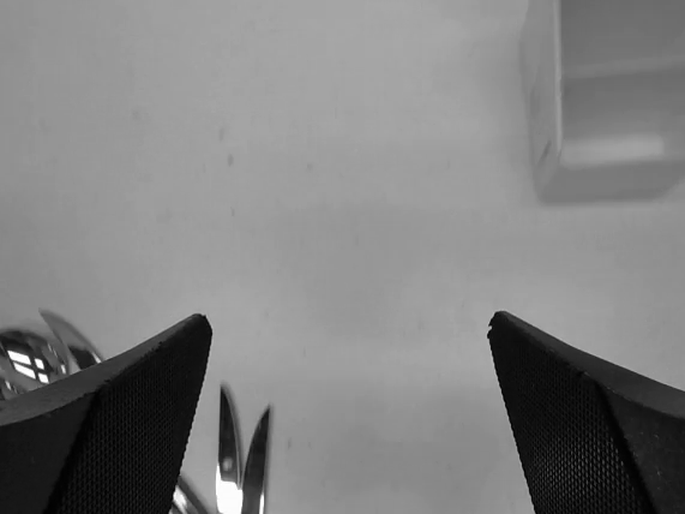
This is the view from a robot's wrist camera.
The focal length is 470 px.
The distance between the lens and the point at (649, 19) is 11.0 inches.
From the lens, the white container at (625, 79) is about 10.5 inches away.
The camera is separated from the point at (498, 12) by 15.2 inches.
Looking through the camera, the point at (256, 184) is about 15.5 inches away.
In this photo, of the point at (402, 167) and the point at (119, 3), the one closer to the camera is the point at (402, 167).
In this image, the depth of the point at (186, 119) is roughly 16.6 inches.
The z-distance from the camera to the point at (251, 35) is 16.9 inches.
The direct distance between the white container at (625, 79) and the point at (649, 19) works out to 1.9 inches.
